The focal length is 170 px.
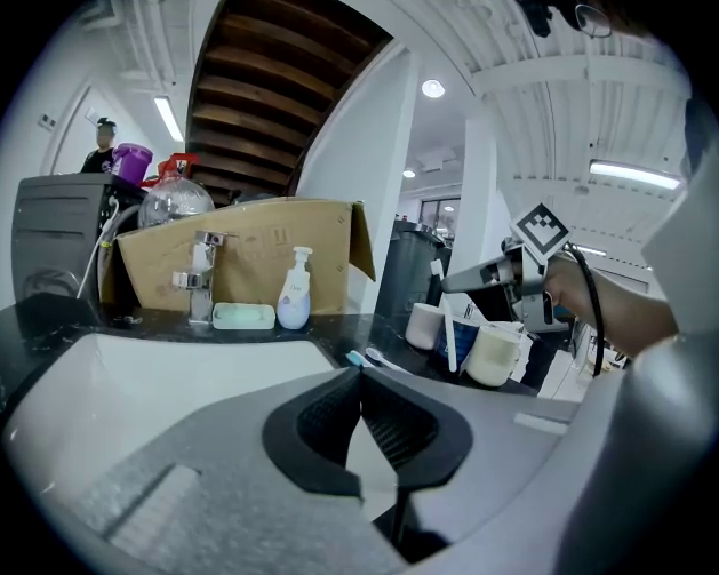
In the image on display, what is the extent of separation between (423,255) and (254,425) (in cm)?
122.9

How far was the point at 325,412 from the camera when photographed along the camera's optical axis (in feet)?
0.23

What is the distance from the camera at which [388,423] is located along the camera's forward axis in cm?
7.9

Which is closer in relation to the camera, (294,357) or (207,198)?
(294,357)

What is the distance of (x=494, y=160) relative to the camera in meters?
1.03

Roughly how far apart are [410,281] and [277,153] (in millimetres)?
1826

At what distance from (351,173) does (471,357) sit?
3.894 ft

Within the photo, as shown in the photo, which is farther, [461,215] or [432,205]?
[432,205]

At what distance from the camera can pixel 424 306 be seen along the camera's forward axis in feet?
1.28

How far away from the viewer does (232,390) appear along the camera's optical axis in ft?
0.52

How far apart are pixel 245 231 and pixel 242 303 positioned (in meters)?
0.16

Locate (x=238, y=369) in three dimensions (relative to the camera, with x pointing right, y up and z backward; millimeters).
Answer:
(-167, -115, -198)

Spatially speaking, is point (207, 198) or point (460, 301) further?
point (460, 301)

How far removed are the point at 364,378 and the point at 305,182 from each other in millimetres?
2256

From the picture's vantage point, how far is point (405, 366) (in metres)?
0.29

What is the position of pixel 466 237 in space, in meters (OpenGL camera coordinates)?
(0.852, 0.398, -1.215)

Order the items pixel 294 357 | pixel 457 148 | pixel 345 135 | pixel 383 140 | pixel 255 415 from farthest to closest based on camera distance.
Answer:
1. pixel 457 148
2. pixel 345 135
3. pixel 383 140
4. pixel 294 357
5. pixel 255 415

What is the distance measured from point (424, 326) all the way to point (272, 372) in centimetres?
30.7

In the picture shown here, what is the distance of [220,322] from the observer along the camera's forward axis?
0.26 metres

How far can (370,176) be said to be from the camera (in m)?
0.86

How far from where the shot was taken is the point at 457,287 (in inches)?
9.09

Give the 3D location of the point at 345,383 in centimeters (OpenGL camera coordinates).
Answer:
(-0.7, -5.3, -8.8)

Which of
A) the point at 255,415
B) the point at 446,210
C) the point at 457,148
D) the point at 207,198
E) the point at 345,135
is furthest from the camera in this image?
the point at 446,210
